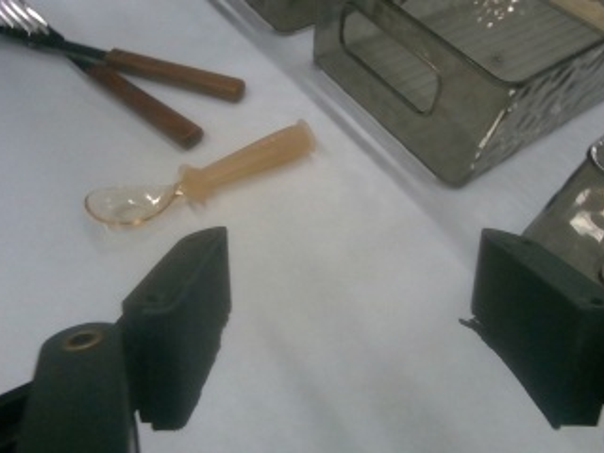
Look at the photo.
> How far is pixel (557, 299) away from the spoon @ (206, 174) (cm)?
Pixel (557, 299) and the spoon @ (206, 174) are 19.1 cm apart.
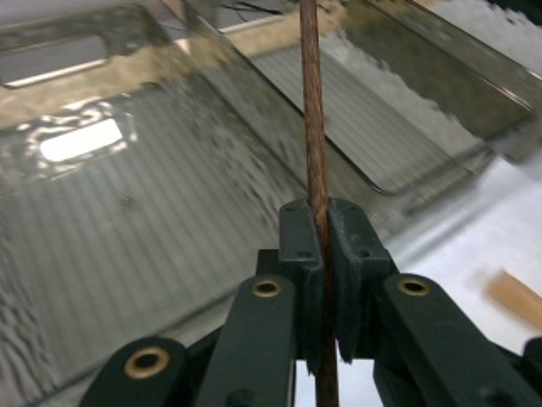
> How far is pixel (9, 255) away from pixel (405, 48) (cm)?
Pixel (9, 255) and pixel (405, 48) are 33.7 cm apart.
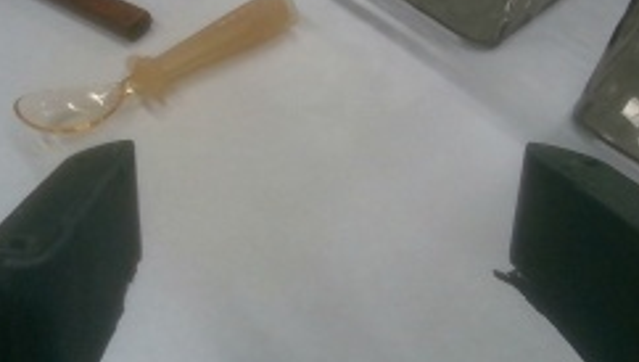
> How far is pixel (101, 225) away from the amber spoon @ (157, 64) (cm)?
Pixel (101, 225) and the amber spoon @ (157, 64) are 17.5 cm apart.
